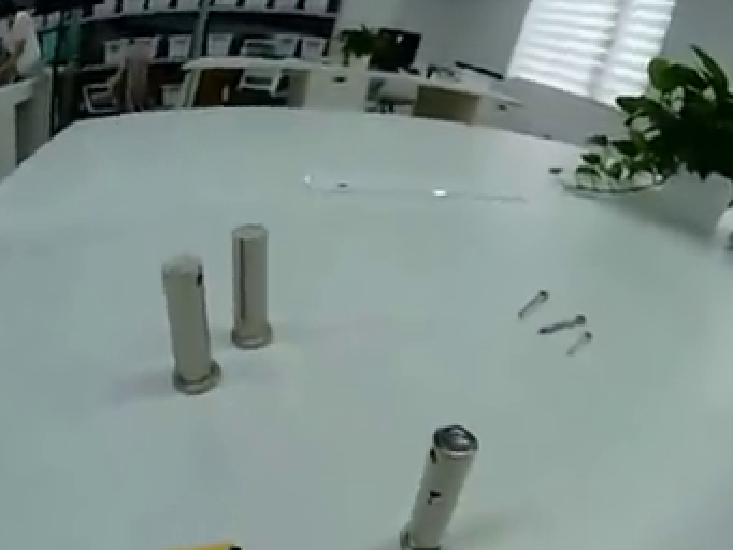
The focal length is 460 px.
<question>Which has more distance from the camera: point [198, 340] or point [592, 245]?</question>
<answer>Point [592, 245].</answer>
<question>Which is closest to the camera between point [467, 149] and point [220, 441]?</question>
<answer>Point [220, 441] sits closer.</answer>
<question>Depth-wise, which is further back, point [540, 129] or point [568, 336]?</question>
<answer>The more distant is point [540, 129].</answer>
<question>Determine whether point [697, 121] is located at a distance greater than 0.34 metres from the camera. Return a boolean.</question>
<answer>true</answer>
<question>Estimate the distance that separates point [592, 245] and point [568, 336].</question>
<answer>I get 0.227 metres.</answer>
